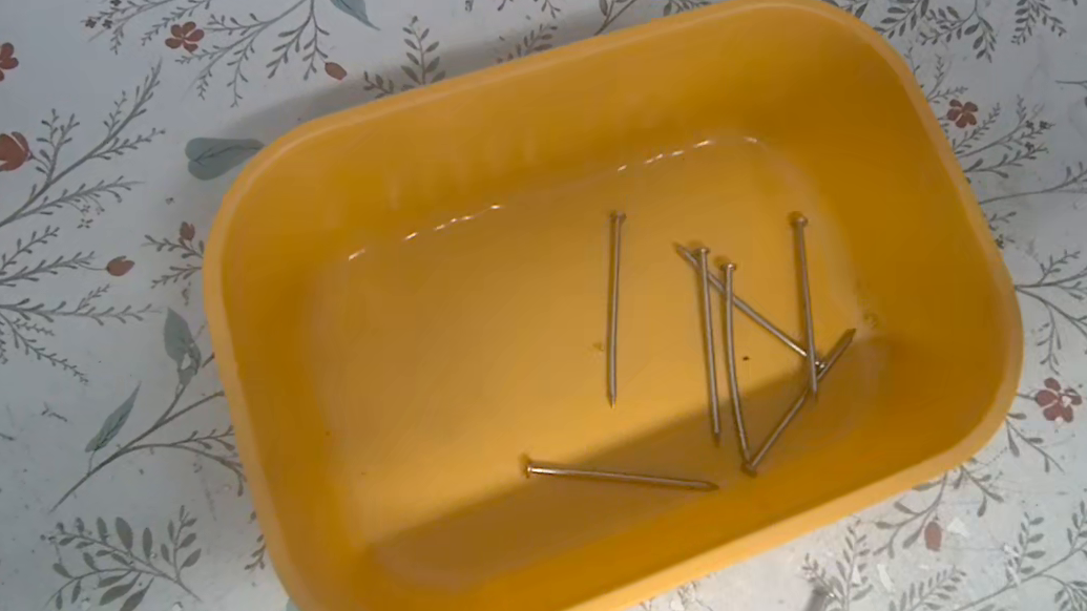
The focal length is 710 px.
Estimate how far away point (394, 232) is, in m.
0.28
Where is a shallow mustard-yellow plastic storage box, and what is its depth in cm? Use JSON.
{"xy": [406, 245], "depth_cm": 28.0}
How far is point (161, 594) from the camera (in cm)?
25.0
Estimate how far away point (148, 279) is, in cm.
27.4
